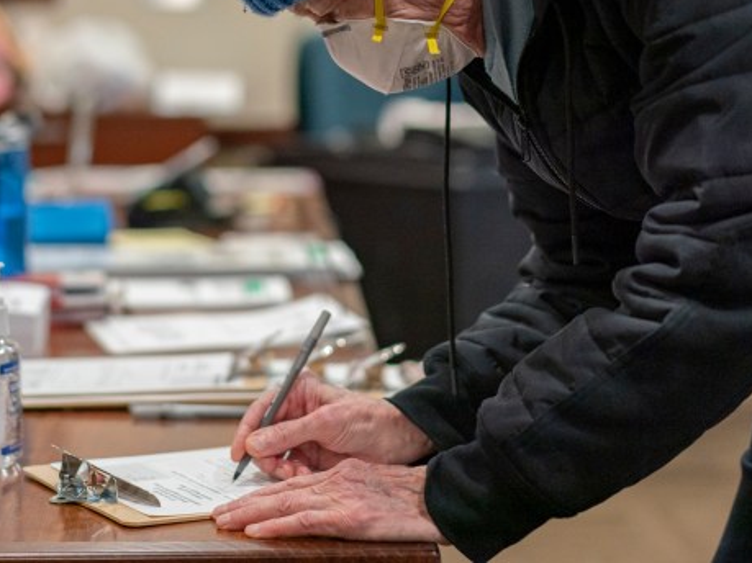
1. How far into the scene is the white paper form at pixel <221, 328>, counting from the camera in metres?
2.37 metres.
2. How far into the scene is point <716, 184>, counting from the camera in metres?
1.58 metres.
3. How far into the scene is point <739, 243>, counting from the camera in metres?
1.57 metres.
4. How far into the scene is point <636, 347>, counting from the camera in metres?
1.61 metres.
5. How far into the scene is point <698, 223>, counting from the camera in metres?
1.59 metres.
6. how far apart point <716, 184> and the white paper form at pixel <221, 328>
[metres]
0.88 metres.
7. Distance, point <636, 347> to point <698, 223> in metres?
0.10 metres.
